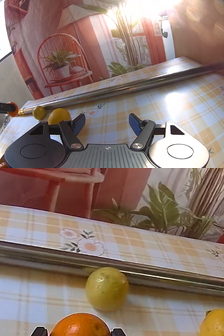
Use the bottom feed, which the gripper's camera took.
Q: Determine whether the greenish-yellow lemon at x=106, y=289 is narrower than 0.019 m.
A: no
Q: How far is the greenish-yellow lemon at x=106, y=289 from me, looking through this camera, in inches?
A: 11.2 in
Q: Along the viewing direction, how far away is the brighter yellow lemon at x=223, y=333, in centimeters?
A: 26.0 cm
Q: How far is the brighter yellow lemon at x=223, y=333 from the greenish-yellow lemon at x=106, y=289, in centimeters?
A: 13.0 cm
